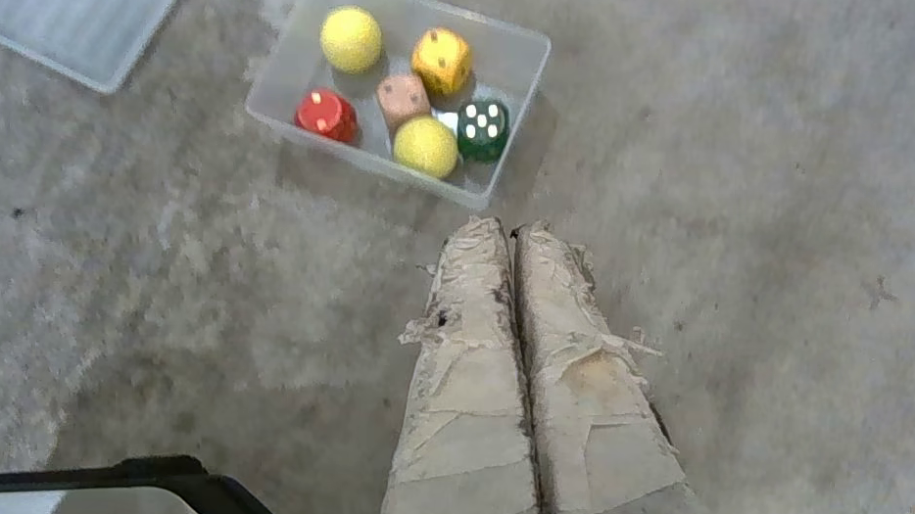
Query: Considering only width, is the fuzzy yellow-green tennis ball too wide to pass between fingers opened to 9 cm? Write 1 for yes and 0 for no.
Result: 0
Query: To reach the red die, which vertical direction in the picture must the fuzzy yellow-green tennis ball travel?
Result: down
